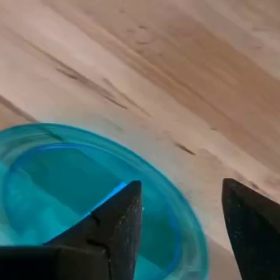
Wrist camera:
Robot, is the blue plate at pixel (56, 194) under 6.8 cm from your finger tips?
Nope.

